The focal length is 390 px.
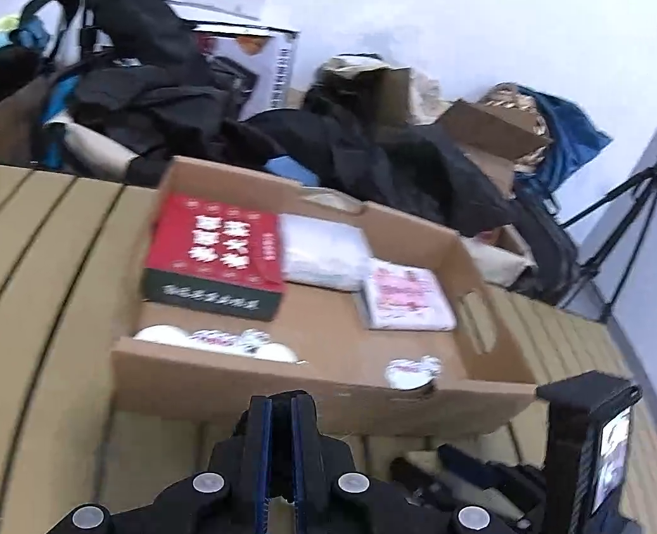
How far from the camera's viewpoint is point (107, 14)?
453 millimetres

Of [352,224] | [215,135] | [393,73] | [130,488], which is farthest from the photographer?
[393,73]

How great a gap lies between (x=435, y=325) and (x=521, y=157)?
0.43 m

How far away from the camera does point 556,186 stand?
86.4cm

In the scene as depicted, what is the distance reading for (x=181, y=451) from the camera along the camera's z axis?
0.20m

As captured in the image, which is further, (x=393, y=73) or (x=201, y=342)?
(x=393, y=73)

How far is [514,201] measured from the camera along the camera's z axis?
2.319ft

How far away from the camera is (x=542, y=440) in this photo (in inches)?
13.21

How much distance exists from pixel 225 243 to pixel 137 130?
27.0 centimetres

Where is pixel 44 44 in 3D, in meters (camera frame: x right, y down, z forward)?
(-0.483, -0.424, 0.476)

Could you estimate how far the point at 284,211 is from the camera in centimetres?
35.9

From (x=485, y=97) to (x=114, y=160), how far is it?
33.52 inches

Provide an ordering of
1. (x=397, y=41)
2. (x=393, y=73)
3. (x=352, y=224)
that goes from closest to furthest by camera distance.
(x=352, y=224) → (x=393, y=73) → (x=397, y=41)

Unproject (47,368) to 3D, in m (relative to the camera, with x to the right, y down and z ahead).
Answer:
(-0.180, 0.062, 0.197)

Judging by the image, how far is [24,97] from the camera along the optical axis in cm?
46.6

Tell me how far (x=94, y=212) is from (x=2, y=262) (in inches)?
4.14

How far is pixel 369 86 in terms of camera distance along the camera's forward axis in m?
0.68

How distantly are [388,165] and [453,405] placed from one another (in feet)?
1.02

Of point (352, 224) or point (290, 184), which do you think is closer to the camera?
point (290, 184)

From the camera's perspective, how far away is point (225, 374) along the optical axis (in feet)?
0.60

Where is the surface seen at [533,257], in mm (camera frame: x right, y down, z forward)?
(362, -24, 622)

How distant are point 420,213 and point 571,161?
2.092ft

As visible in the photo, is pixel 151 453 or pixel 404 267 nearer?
pixel 151 453
